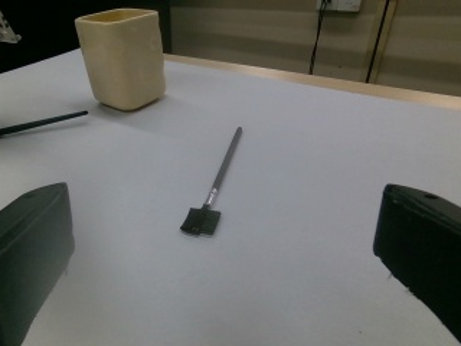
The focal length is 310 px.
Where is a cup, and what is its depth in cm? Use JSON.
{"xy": [118, 32], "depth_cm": 34.9}
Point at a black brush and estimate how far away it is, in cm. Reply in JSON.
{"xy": [202, 219], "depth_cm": 23.6}
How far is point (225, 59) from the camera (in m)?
1.648
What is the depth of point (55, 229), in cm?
7.7
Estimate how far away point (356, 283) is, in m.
0.188
